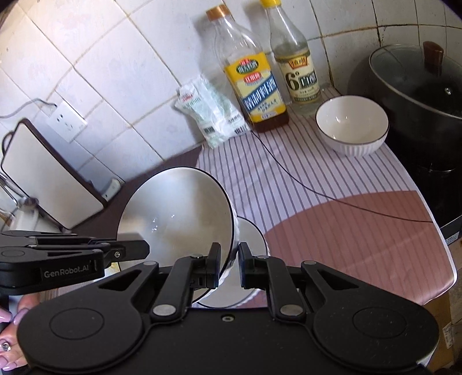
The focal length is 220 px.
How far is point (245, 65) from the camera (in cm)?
30.0
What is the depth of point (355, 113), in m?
0.288
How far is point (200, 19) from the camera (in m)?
0.275
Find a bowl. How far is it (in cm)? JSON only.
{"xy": [353, 125], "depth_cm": 29.5}
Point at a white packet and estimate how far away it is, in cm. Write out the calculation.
Pixel: (219, 119)
Edge pixels: (197, 124), (228, 97)
Apparent span = sqrt((228 - 197)^2 + (124 - 97)^2) = 41 px
Real span: about 8.0 cm
Distance = focal length * real span / apparent span = 220 * 8.0 / 41 = 42.9 cm
